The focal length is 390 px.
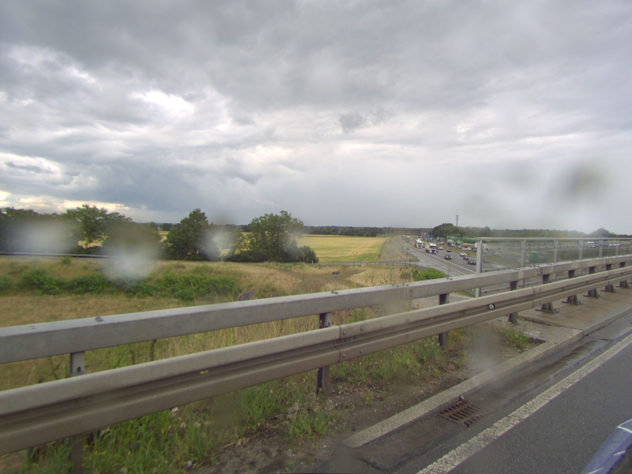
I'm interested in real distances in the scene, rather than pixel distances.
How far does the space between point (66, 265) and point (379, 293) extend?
8549cm

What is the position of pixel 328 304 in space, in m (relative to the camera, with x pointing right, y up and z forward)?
(1.68, -9.30, 56.00)

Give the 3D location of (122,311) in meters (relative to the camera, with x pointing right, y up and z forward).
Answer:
(-26.77, -9.86, 54.33)

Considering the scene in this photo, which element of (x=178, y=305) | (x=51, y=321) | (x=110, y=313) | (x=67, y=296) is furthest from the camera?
(x=67, y=296)

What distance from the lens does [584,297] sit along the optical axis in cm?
824

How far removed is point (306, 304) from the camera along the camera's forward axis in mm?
57971

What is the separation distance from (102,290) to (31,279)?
1266 centimetres

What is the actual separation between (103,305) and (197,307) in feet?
48.3

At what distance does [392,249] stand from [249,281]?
63.3m

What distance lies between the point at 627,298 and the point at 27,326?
58.7 meters

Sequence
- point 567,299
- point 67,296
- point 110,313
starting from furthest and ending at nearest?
point 67,296
point 110,313
point 567,299

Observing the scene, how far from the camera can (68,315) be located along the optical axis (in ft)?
180

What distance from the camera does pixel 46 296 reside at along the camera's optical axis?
6772 cm

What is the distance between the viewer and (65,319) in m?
51.4

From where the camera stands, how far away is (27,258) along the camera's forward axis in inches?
3028

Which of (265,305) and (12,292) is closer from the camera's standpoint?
(265,305)

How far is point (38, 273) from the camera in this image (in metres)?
71.6

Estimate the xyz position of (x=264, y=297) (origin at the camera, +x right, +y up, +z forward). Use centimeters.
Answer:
(-840, -948, 6422)

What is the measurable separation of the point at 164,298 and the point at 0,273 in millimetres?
31738

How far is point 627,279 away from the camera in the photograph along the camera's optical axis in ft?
34.5

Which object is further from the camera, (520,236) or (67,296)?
(67,296)

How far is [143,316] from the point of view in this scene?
181 feet

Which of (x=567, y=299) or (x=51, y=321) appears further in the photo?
(x=51, y=321)
